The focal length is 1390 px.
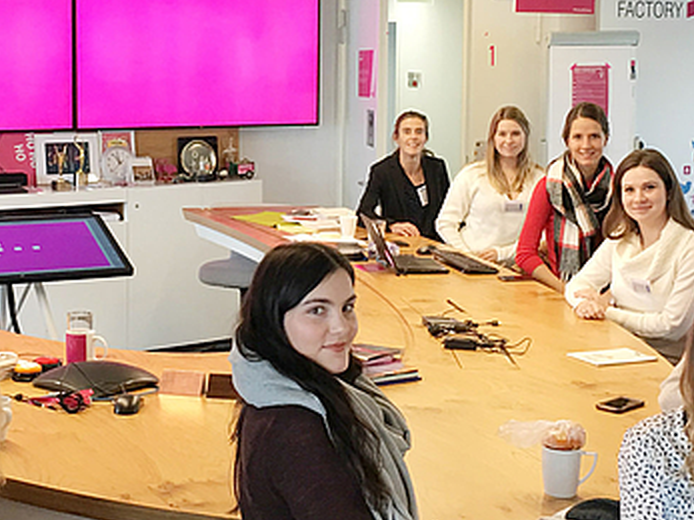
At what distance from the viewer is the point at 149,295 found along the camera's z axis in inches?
355

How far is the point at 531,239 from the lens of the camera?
6.36m

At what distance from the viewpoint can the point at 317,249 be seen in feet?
8.98

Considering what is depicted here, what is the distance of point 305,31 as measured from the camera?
385 inches

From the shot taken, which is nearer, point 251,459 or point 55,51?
point 251,459

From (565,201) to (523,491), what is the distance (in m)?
3.21

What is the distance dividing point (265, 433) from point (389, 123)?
299 inches

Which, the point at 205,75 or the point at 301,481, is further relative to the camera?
the point at 205,75

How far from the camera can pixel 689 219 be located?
5.20 meters

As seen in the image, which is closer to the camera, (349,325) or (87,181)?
(349,325)

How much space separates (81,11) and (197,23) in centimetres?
82

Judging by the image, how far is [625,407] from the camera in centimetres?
387

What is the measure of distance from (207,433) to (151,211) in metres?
5.49

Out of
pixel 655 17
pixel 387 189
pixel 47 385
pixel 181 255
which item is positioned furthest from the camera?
pixel 655 17

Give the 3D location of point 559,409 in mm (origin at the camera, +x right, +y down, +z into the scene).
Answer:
(582, 411, 3863)

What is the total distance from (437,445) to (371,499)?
2.99ft

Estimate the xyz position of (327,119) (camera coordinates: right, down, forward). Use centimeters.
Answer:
(-15, -103, 1016)

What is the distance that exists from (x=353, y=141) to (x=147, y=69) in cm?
167

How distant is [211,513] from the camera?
3029 mm

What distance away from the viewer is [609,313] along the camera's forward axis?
17.1 ft

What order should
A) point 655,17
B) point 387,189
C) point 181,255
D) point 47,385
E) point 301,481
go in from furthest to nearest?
point 655,17
point 181,255
point 387,189
point 47,385
point 301,481

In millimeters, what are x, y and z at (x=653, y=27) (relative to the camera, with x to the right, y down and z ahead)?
(2366, -1807, 10934)

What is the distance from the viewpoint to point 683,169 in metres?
11.3
